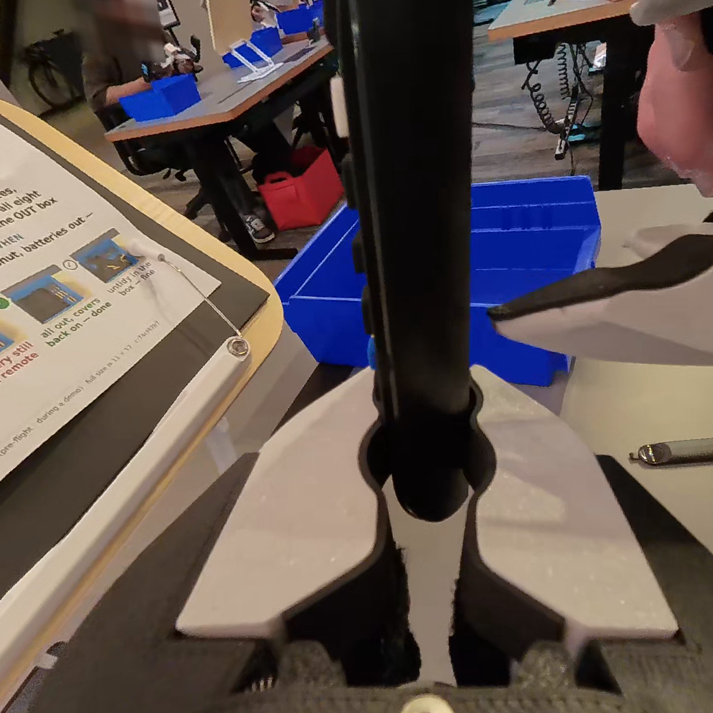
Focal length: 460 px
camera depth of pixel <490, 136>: 302.5cm
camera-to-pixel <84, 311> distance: 28.2cm
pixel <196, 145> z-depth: 240.3cm
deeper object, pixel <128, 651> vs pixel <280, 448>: Pixel <280, 448>
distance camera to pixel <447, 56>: 6.4cm
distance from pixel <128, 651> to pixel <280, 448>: 4.2cm
